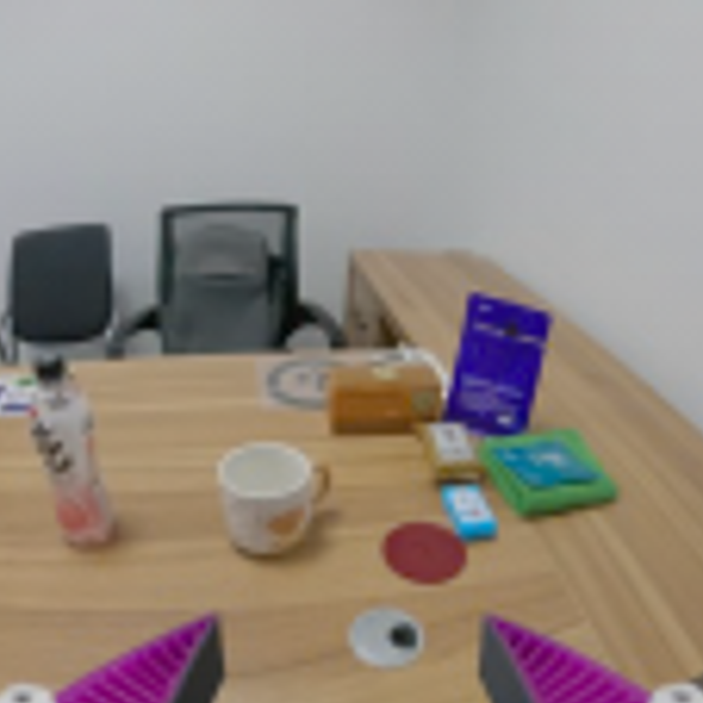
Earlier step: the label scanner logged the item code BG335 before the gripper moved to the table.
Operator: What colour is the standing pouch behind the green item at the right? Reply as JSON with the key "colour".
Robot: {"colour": "purple"}
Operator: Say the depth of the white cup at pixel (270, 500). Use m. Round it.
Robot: Around 0.48m.
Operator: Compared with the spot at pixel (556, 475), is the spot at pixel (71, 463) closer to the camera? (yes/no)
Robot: yes
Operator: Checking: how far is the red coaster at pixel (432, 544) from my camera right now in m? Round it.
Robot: The red coaster at pixel (432, 544) sits about 0.55m away.
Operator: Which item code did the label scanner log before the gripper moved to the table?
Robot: The label scanner logged the item code BG335.
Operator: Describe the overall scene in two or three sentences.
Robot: A wooden table in a plain office-like room holds a bottle, a mug, a brown box and several small packages and round flat items. Dark office chairs stand behind the table against a pale wall. The two jaws of a gripper show at the bottom edge of the view.
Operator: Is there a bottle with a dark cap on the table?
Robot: Yes, a bottle with a dark cap is standing on the table.
